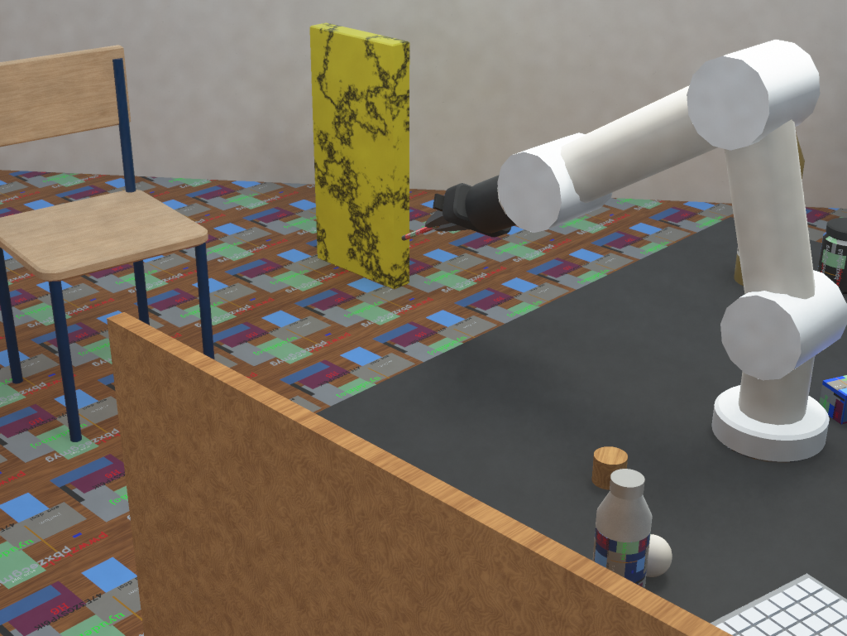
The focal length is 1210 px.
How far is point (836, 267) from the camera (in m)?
1.729
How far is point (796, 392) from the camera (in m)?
1.327
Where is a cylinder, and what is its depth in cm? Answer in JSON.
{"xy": [607, 464], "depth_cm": 127.4}
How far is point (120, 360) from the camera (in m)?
1.192
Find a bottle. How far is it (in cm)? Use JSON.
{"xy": [624, 527], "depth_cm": 107.0}
